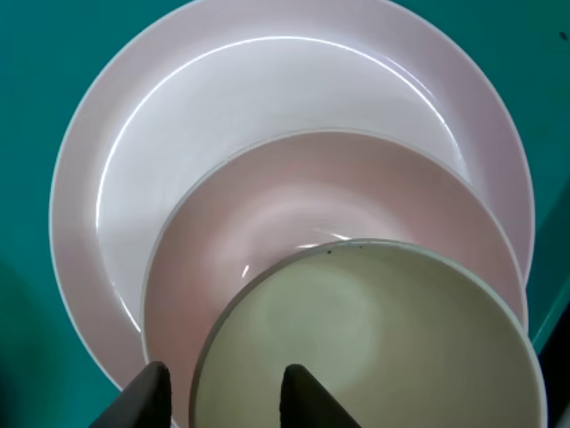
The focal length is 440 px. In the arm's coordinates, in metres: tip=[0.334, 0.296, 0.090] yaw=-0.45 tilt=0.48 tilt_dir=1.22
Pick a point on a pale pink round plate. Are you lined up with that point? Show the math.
Pale pink round plate: at (332, 185)
Spot straight below the gripper: (236, 319)
Offset right in the picture ~ 0.038 m
Offset up in the picture ~ 0.056 m
Picture right, in the arm's axes = (cos(yaw), sin(yaw)) = (cos(-0.45), sin(-0.45)) = (0.900, -0.435)
Picture up, in the arm's axes = (-sin(yaw), cos(yaw)) = (0.435, 0.900)
Move = offset right * picture right + offset up * picture up = 0.038 * (0.900, -0.435) + 0.056 * (0.435, 0.900) = (0.059, 0.034) m
Target = tip + move = (0.334, 0.296) + (0.059, 0.034) = (0.393, 0.330) m
Length of the move = sqrt(0.059**2 + 0.034**2) = 0.068 m
Lined up (within 0.02 m)? 0.068 >= 0.02, so no
